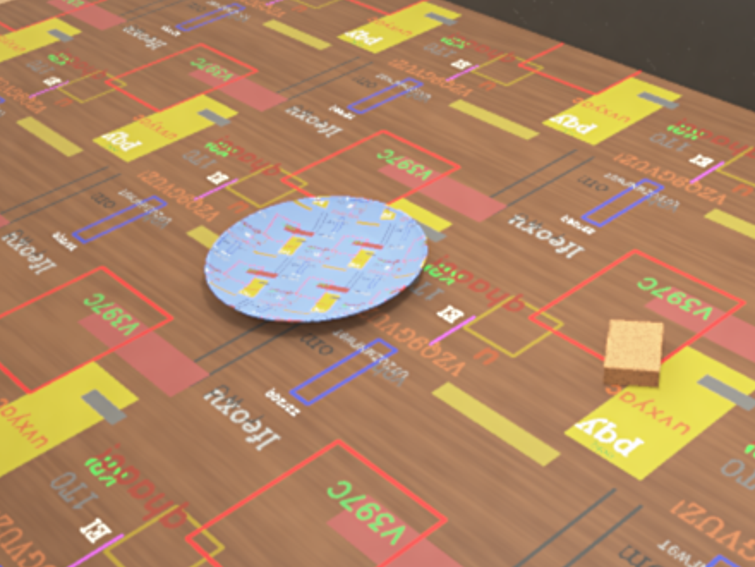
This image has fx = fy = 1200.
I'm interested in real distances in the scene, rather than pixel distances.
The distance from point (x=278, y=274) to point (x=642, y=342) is 318 millimeters.
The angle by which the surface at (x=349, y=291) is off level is 0 deg.
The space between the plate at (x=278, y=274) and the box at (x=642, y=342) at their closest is 165 millimeters.
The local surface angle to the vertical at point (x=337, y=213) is 68 deg.
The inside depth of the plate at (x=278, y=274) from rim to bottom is 13 millimeters.
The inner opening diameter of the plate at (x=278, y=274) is 183 millimeters.
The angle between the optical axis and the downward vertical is 55 deg.
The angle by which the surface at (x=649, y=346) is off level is 0 deg.
